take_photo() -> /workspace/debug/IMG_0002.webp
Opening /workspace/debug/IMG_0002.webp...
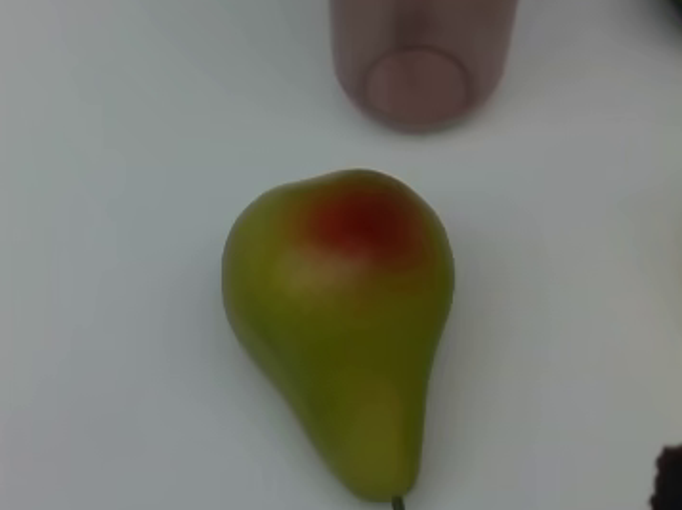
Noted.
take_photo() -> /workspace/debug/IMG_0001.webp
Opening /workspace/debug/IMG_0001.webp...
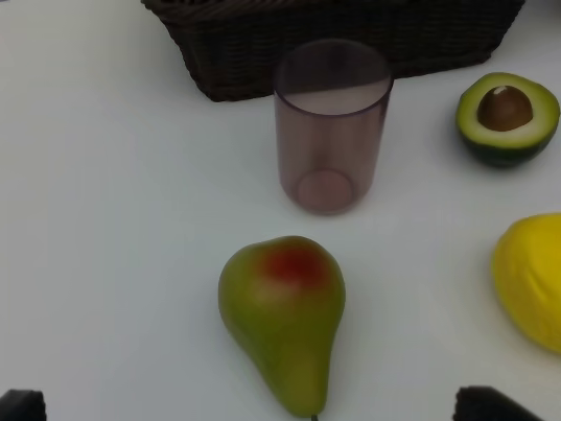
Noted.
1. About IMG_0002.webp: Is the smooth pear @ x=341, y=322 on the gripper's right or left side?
Right
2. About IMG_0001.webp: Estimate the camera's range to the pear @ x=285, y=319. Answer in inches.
13.1 inches
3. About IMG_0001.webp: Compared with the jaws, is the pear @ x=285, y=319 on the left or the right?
Right
